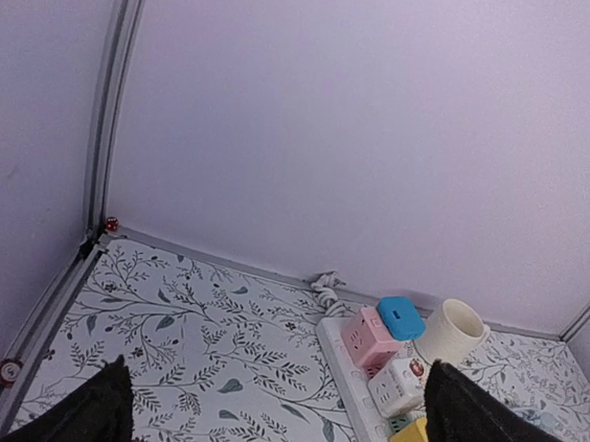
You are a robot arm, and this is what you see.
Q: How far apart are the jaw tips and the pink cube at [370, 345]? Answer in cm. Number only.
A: 36.3
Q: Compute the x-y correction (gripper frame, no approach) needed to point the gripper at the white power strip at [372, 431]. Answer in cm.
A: right: 11.1, down: 30.3
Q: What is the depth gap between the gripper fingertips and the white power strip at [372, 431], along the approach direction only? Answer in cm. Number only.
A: 14.4
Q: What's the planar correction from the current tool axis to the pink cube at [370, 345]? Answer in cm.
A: right: 11.5, down: 24.8
